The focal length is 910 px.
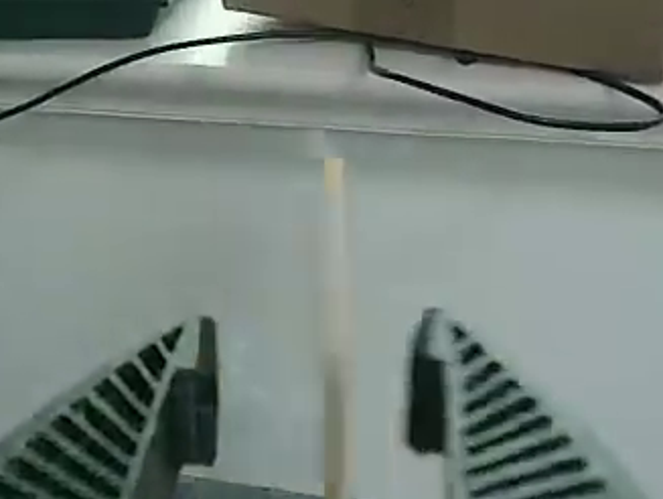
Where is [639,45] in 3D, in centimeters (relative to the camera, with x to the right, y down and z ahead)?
(11.2, -7.4, 33.3)

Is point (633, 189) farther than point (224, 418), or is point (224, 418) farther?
point (224, 418)

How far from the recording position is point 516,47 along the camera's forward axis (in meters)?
0.349

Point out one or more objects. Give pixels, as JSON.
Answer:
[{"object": "pale chopstick", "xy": [329, 339]}]

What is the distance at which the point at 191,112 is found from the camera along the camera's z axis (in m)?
0.390

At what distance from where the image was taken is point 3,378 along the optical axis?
53.2cm

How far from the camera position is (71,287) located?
19.16 inches

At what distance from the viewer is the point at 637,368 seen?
1.431ft

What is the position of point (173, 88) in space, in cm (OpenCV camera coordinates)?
(-6.7, -6.8, 38.2)

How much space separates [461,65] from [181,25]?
12.8cm

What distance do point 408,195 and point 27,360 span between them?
0.817 ft

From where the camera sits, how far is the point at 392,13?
0.361 metres

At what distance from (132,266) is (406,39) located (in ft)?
0.635

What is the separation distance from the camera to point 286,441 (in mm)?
506

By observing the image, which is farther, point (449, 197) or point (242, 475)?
point (242, 475)

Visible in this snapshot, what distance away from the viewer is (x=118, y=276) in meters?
0.476

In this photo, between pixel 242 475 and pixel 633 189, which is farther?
pixel 242 475

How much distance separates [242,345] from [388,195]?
12.3cm
